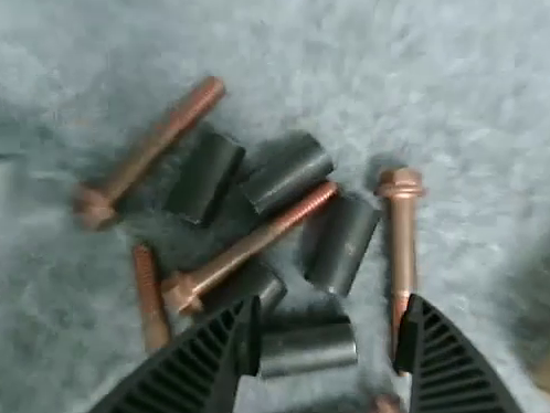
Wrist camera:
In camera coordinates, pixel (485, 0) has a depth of 8.3 in.
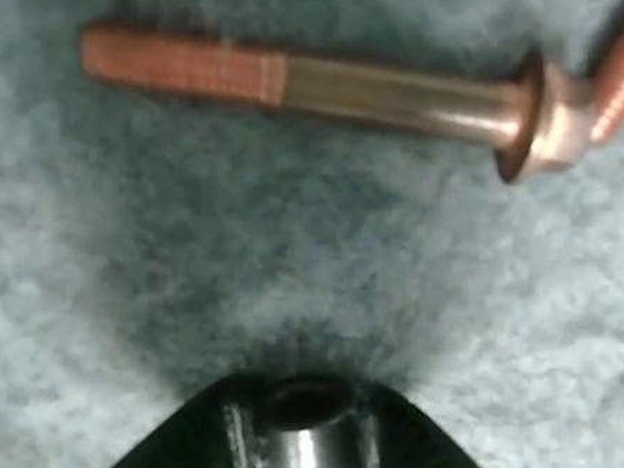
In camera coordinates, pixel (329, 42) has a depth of 4.5 in.
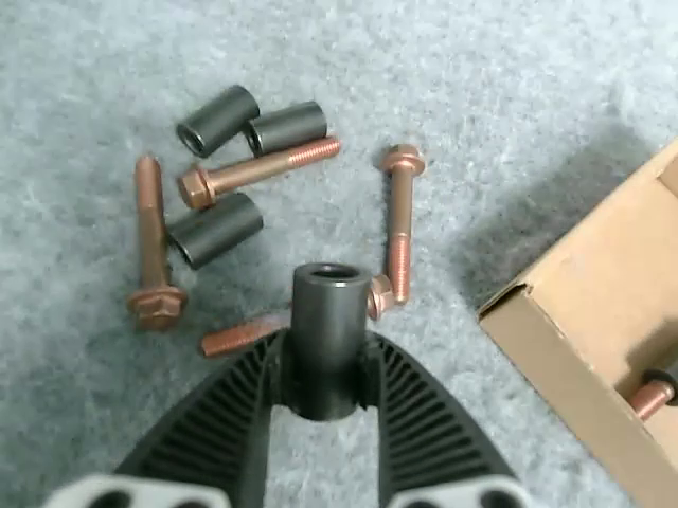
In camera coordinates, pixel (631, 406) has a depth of 6.5 in.
